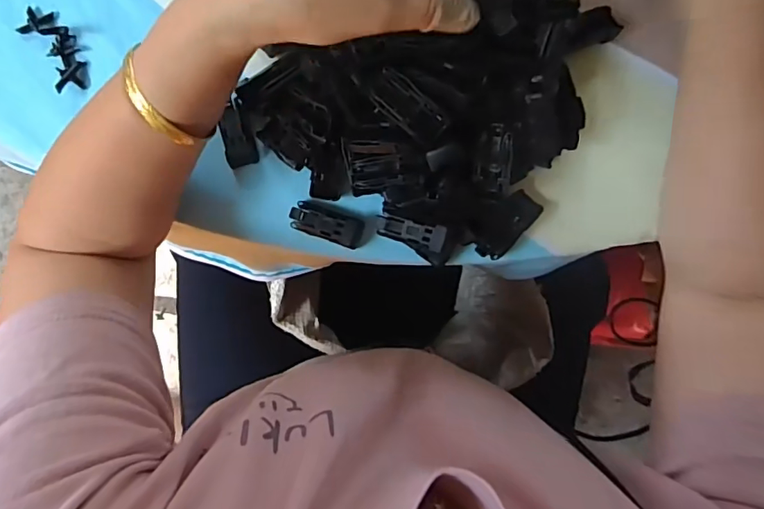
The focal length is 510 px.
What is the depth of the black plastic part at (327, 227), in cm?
33.9
